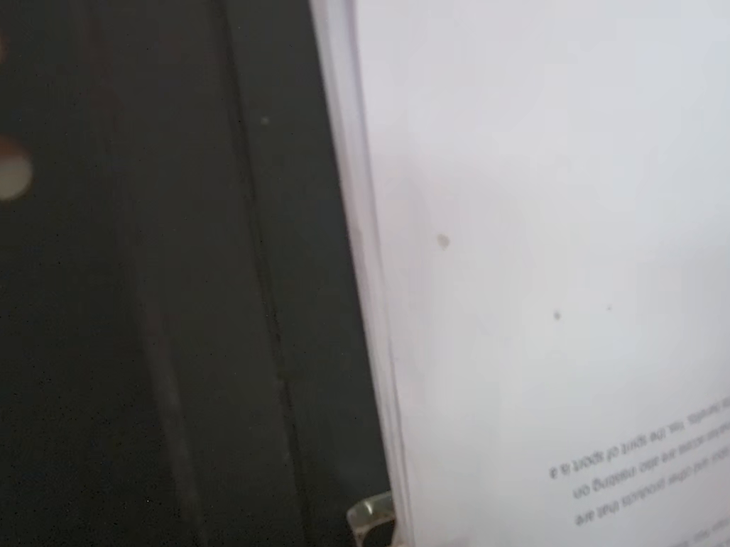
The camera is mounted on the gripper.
Tell me the distance from the viewpoint to the point at (43, 382). Roughly is fine. ~73 mm
Farther one, the point at (135, 376) or the point at (503, 215)? The point at (503, 215)
What's the z-distance of the point at (231, 172) from the camera? Roughly is fine. ~83 mm
